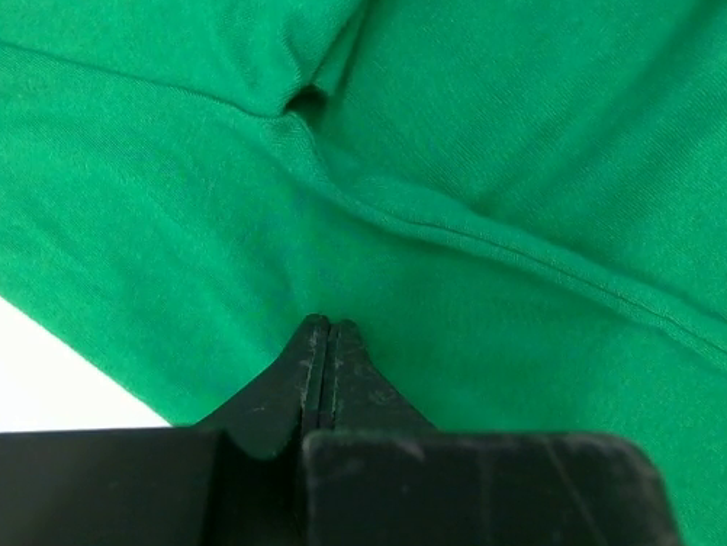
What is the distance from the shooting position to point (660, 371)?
12.6 cm

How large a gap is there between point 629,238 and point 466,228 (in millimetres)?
34

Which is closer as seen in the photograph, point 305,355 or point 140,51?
point 305,355

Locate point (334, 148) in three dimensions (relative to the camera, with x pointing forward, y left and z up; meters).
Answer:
(0.134, 0.007, 0.029)

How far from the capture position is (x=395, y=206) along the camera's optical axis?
0.128 metres

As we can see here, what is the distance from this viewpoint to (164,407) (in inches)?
6.02

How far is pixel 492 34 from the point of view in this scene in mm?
119

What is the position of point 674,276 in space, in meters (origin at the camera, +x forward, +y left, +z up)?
(0.120, -0.066, -0.001)

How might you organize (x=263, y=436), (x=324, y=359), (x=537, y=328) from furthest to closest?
(x=537, y=328) > (x=324, y=359) > (x=263, y=436)

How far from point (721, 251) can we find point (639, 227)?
0.057 feet

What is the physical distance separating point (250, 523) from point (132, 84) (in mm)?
117

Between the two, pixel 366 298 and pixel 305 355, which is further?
pixel 366 298

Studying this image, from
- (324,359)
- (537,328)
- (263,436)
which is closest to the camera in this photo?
(263,436)

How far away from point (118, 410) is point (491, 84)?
133 millimetres

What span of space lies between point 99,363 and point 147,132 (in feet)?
0.210

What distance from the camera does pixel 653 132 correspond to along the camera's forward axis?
115 mm

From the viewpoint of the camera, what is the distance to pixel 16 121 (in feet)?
0.466

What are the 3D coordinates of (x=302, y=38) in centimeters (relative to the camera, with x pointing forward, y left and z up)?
(12.5, 1.4, 5.2)

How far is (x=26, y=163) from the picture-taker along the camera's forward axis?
0.143 metres

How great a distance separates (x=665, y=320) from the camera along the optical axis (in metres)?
0.122

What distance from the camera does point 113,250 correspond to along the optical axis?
0.144 metres

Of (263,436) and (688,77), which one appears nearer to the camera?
(263,436)

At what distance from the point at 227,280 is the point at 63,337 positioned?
0.171 ft
